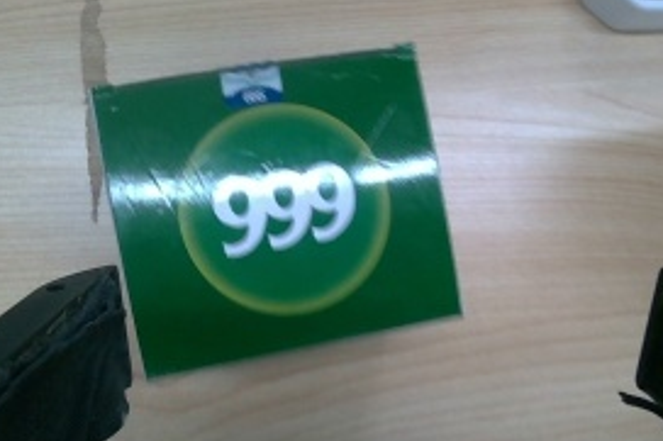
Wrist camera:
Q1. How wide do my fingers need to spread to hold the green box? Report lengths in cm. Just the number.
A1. 8.3

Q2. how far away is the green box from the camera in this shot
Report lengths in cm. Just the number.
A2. 13.5

